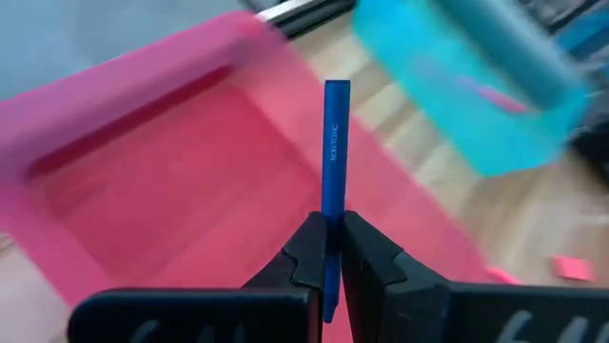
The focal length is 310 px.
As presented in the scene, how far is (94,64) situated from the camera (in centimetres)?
23.3

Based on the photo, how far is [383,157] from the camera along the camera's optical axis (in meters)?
0.227

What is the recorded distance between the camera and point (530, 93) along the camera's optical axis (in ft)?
1.389

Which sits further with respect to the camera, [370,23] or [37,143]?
[370,23]

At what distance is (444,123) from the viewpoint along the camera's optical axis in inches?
13.15

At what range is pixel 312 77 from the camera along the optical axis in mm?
224

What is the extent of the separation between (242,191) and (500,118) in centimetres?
24.8

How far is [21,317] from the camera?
0.167m

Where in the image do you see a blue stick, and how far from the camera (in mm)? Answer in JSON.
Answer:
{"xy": [334, 151], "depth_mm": 92}

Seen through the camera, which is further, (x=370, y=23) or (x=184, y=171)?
(x=370, y=23)

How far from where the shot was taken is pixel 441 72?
30.7 cm

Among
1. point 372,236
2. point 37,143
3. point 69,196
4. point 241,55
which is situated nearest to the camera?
point 372,236

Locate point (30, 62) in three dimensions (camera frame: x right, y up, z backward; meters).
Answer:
(-0.195, 0.079, -0.216)

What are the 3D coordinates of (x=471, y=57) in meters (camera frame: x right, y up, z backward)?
(0.226, 0.160, -0.418)

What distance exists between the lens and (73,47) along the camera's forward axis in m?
0.232

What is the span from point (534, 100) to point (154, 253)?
49.2 cm

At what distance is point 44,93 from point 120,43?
11.6cm

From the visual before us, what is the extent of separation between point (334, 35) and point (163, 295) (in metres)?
0.346
